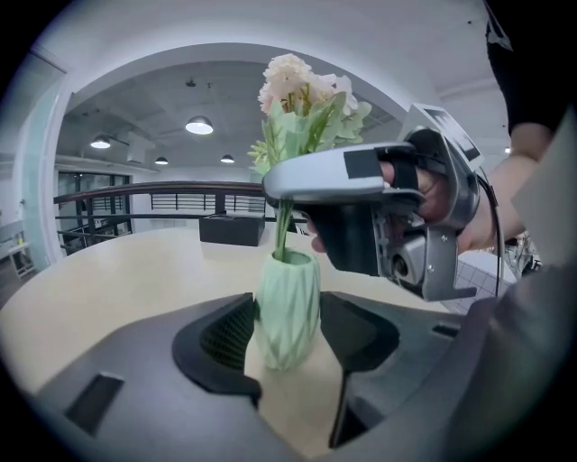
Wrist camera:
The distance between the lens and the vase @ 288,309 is 7.9 cm.
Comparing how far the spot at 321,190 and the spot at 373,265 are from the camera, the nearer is the spot at 321,190.
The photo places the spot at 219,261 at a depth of 30.7 cm.
